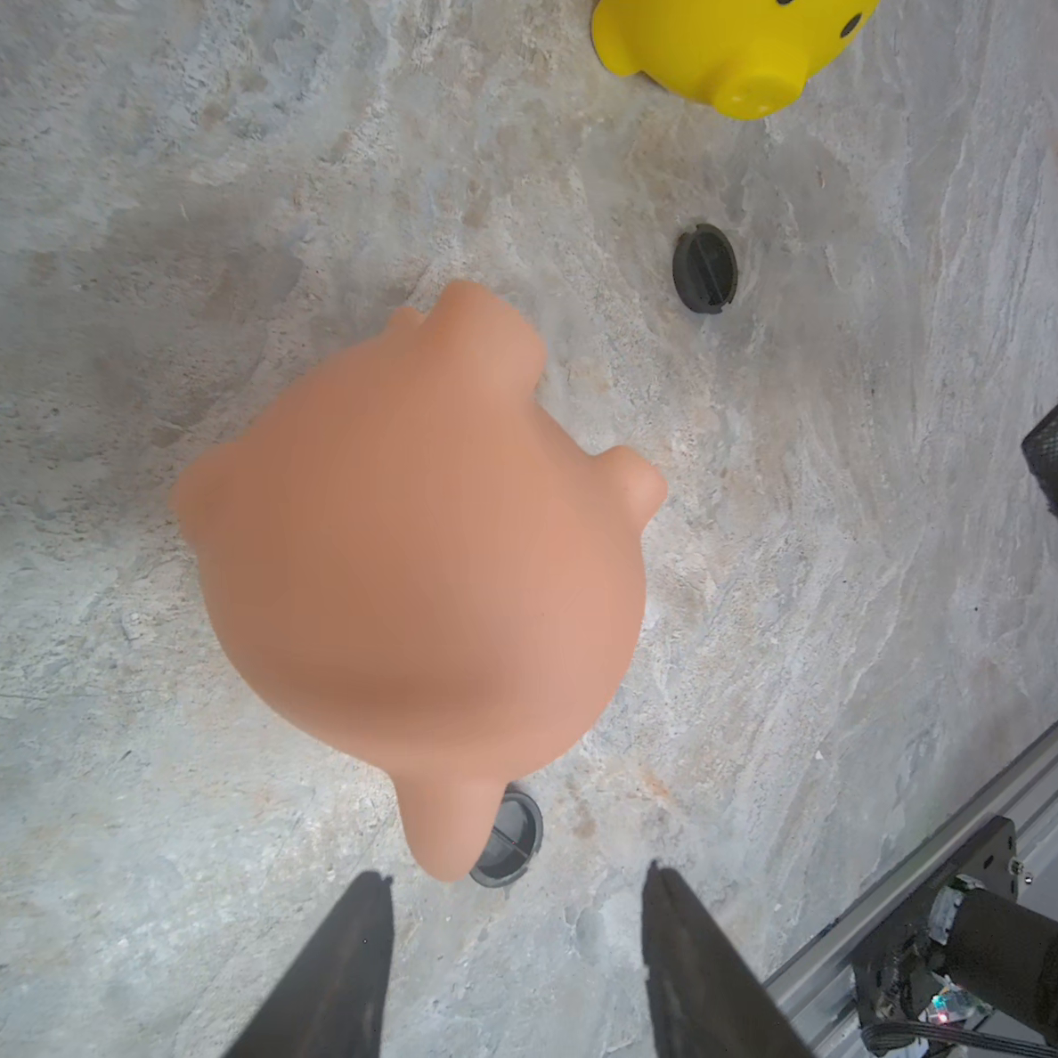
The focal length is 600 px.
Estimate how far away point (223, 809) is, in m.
0.185
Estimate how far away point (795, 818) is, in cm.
33.6
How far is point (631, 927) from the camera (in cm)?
27.4
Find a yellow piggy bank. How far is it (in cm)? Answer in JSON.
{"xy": [735, 46], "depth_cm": 21.1}
